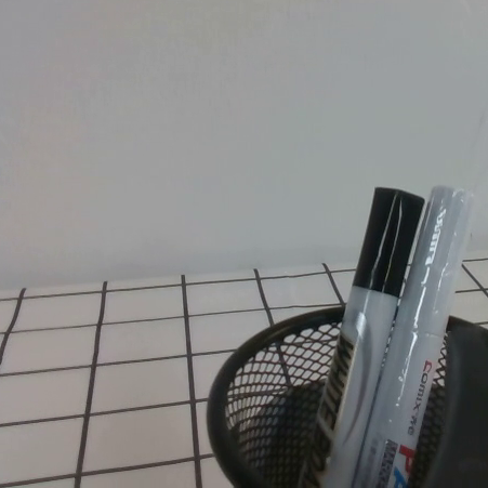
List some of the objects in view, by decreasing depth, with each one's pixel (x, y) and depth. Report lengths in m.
white marker pen: [418, 335]; 0.183 m
white marker pen: [338, 436]; 0.181 m

